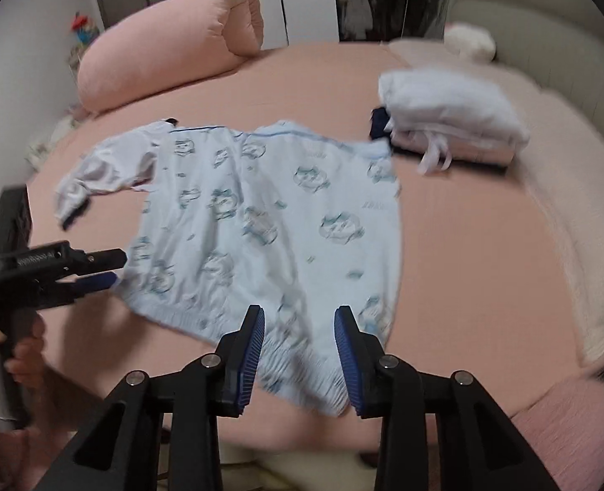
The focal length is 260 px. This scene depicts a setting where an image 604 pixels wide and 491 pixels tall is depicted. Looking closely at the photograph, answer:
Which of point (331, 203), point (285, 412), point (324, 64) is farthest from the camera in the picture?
point (324, 64)

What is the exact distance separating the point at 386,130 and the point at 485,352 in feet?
0.71

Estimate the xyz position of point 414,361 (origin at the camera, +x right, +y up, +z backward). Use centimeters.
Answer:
(6.6, -6.7, -13.0)

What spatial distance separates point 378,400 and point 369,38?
187.4 centimetres

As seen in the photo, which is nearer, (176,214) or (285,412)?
(285,412)

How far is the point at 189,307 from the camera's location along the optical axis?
157 millimetres

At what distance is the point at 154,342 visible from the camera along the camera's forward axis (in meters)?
0.15

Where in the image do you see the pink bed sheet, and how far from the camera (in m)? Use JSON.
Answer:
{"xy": [464, 247], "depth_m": 0.172}

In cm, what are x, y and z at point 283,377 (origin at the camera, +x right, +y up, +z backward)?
(-1.0, -7.1, -12.7)

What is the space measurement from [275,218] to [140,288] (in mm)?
118

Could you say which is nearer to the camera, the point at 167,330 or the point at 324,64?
the point at 167,330

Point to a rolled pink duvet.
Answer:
(172, 46)

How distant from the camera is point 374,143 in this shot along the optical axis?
0.792 ft

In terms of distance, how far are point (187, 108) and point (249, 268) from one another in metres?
0.40

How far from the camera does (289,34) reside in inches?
49.13

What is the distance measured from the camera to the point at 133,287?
0.17 metres

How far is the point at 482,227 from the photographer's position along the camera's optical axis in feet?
0.59

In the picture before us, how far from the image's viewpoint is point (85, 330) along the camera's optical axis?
156mm

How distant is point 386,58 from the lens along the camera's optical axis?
52.0 cm
